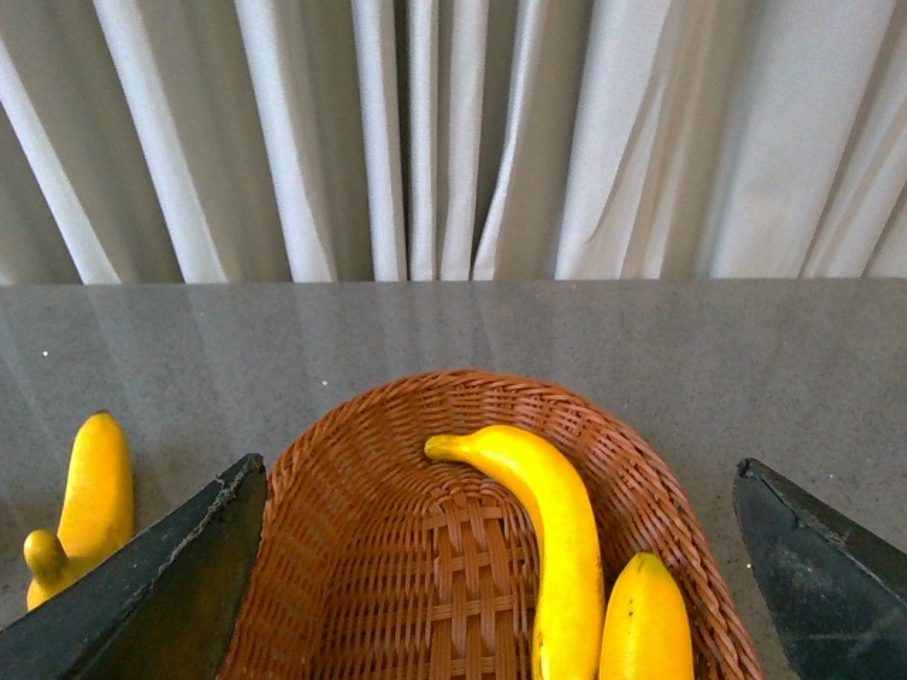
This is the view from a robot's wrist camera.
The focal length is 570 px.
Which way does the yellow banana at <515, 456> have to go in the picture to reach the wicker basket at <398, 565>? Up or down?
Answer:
Down.
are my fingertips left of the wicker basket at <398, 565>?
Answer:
No.
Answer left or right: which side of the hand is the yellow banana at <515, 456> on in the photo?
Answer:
Right.
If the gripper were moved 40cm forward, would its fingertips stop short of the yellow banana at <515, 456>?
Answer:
No.
